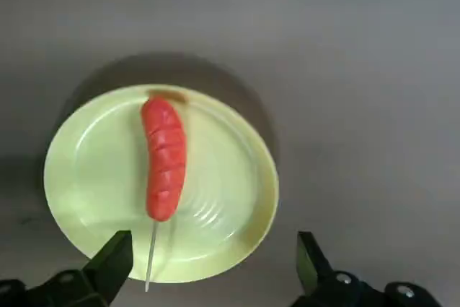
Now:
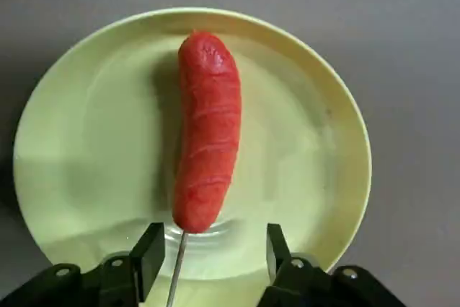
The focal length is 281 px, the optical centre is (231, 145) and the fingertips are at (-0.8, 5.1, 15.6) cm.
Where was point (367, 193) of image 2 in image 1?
[276, 195]
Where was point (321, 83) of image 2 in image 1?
[239, 127]
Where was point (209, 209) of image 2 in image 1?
[168, 206]
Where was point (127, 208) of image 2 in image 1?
[118, 207]
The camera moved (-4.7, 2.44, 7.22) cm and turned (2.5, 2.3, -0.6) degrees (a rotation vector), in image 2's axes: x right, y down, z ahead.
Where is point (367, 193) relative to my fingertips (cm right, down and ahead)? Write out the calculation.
Same point in image 1: (276, 195)
Lens distortion: small
With the camera's turn undone = (276, 195) rotated by (-2.5, -2.3, 0.6) degrees = (264, 208)
Disparity in x = 264 - 367 = -103 px
Pixels from centre = 264 - 231 = 33 px
Depth = (focal length × move right - pixels from centre × move ahead) / disparity = (281 × (-4.7) - 33 × 7.22) / (-103) = (-1320.7 - 238.26) / (-103) = -1558.96 / (-103) = 15.1 cm
Right of the camera = (x - centre x) × depth / focal length = (367 - 231) × 15.1 / 281 = 7.3 cm
Down from the camera = (y - centre y) × depth / focal length = (193 - 145) × 15.1 / 281 = 2.6 cm
From the fingertips = (right, down, depth) - fingertips = (7.3, 2.6, 15.1) - (-0.8, 5.1, 15.6) = (8.1, -2.5, -0.5) cm
Would closing now pinch that exact spot? no
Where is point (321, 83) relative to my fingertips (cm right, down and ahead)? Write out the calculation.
Same point in image 1: (239, 127)
Lens distortion: small
With the camera's turn undone = (239, 127) rotated by (-2.5, -2.3, 0.6) degrees = (228, 139)
Disparity in x = 228 - 321 = -93 px
Pixels from centre = 228 - 231 = -3 px
Depth = (focal length × move right - pixels from centre × move ahead) / disparity = (281 × (-4.7) - (-3) × 7.22) / (-93) = (-1320.7 - (-21.66)) / (-93) = -1299.04 / (-93) = 14.0 cm
Right of the camera = (x - centre x) × depth / focal length = (321 - 231) × 14.0 / 281 = 4.5 cm
Down from the camera = (y - centre y) × depth / focal length = (83 - 145) × 14.0 / 281 = -3.1 cm
From the fingertips = (right, down, depth) - fingertips = (4.5, -3.1, 14.0) - (-0.8, 5.1, 15.6) = (5.3, -8.2, -1.6) cm
Would closing now pinch that exact spot? no
